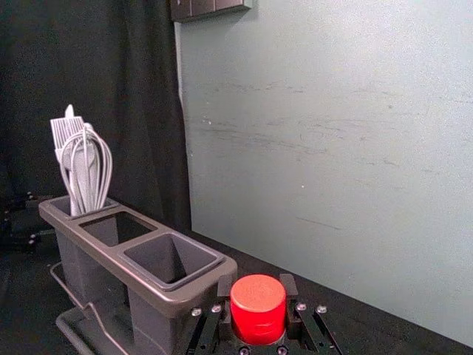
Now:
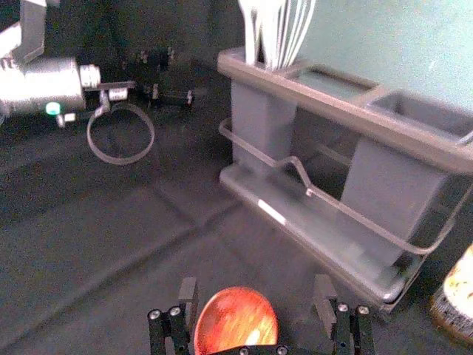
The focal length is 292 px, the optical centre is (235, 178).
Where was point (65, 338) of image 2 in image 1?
out of view
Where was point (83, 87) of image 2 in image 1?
out of view
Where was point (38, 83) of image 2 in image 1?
out of view
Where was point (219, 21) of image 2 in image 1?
[125, 160]
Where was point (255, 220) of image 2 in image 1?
out of view
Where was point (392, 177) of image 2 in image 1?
[149, 320]
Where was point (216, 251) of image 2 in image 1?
out of view
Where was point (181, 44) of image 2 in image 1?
hidden
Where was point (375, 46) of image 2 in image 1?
[258, 176]
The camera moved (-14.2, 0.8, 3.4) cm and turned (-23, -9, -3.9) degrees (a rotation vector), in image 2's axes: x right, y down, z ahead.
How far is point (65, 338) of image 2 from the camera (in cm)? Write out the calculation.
Same point in image 1: out of view, so can't triangulate
Estimated depth ≈ 24.3 cm
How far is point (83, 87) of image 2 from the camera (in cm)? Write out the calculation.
Same point in image 1: out of view, so can't triangulate
Estimated depth ≈ 34.0 cm
